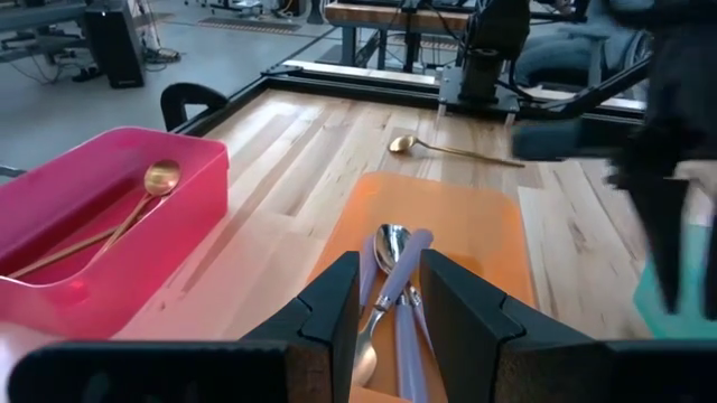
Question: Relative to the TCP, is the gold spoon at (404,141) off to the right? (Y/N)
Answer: Y

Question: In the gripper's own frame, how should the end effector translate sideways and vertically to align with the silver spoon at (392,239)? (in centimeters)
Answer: You'd move 1.6 centimeters to the right and 7.5 centimeters down.

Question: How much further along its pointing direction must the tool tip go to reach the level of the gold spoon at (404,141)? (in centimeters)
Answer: About 39.7 centimeters, forward only.

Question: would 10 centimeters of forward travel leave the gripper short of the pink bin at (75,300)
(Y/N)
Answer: N

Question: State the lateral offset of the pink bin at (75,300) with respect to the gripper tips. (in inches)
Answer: Just about 7.0 inches to the left.

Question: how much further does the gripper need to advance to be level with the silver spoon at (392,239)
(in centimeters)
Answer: 17.9 centimeters ahead.

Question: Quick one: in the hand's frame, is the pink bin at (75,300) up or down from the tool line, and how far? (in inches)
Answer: The gripper's vertical error to the pink bin at (75,300), expressed in its own frame, is 2.7 inches down.

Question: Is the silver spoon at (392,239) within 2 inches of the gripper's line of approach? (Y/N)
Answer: N

